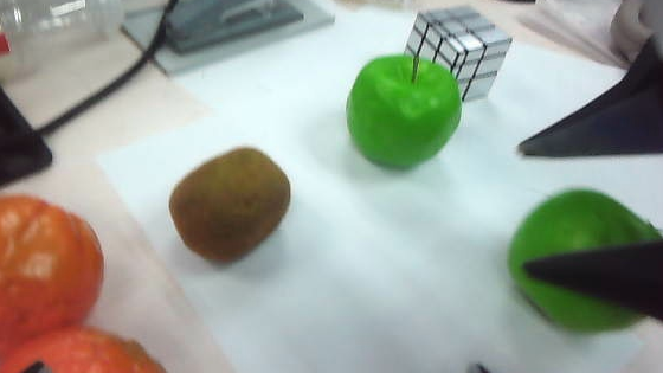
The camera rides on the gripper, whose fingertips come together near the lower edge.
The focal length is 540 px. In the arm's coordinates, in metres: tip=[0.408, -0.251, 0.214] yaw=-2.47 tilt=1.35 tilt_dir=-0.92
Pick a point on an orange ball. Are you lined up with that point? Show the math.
Orange ball: at (8, 272)
Going straight down, the gripper lands: below the picture
Error right in the picture ≈ -0.106 m
Error up in the picture ≈ 0.085 m
Picture right, in the arm's axes = (cos(yaw), sin(yaw)) = (cos(-2.47), sin(-2.47)) = (-0.783, -0.622)
Picture up, in the arm's axes = (-sin(yaw), cos(yaw)) = (0.622, -0.783)
Move = error right × picture right + error up × picture up = -0.106 × (-0.783, -0.622) + 0.085 × (0.622, -0.783) = (0.136, -0.001) m
Goal = tip + move = (0.408, -0.251) + (0.136, -0.001) = (0.544, -0.252) m
Distance to move = √(0.136² + (-0.001)²) = 0.136 m
Lined up (within 0.02 m)? 0.136 ≥ 0.02, so no
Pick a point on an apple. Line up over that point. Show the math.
Apple: at (403, 110)
Going straight down, the gripper lands: below the picture
Error right in the picture ≈ 0.077 m
Error up in the picture ≈ 0.232 m
Picture right, in the arm's axes = (cos(yaw), sin(yaw)) = (cos(-2.47), sin(-2.47)) = (-0.783, -0.622)
Picture up, in the arm's axes = (-sin(yaw), cos(yaw)) = (0.622, -0.783)
Move = error right × picture right + error up × picture up = 0.077 × (-0.783, -0.622) + 0.232 × (0.622, -0.783) = (0.084, -0.230) m
Goal = tip + move = (0.408, -0.251) + (0.084, -0.230) = (0.492, -0.481) m
Distance to move = √(0.084² + (-0.230)²) = 0.245 m
Lined up before the move (within 0.02 m)? 0.245 ≥ 0.02, so no
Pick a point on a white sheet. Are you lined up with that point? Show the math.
White sheet: at (393, 262)
Going straight down, the gripper lands: below the picture
Error right in the picture ≈ 0.076 m
Error up in the picture ≈ 0.161 m
Picture right, in the arm's axes = (cos(yaw), sin(yaw)) = (cos(-2.47), sin(-2.47)) = (-0.783, -0.622)
Picture up, in the arm's axes = (-sin(yaw), cos(yaw)) = (0.622, -0.783)
Move = error right × picture right + error up × picture up = 0.076 × (-0.783, -0.622) + 0.161 × (0.622, -0.783) = (0.041, -0.173) m
Goal = tip + move = (0.408, -0.251) + (0.041, -0.173) = (0.449, -0.424) m
Distance to move = √(0.041² + (-0.173)²) = 0.178 m
Lined up (within 0.02 m)? 0.178 ≥ 0.02, so no
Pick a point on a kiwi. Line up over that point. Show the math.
Kiwi: at (229, 203)
Going straight down, the gripper lands: below the picture
Error right in the picture ≈ -0.025 m
Error up in the picture ≈ 0.152 m
Picture right, in the arm's axes = (cos(yaw), sin(yaw)) = (cos(-2.47), sin(-2.47)) = (-0.783, -0.622)
Picture up, in the arm's axes = (-sin(yaw), cos(yaw)) = (0.622, -0.783)
Move = error right × picture right + error up × picture up = -0.025 × (-0.783, -0.622) + 0.152 × (0.622, -0.783) = (0.114, -0.103) m
Goal = tip + move = (0.408, -0.251) + (0.114, -0.103) = (0.522, -0.354) m
Distance to move = √(0.114² + (-0.103)²) = 0.154 m
Lined up before the move (within 0.02 m)? 0.154 ≥ 0.02, so no
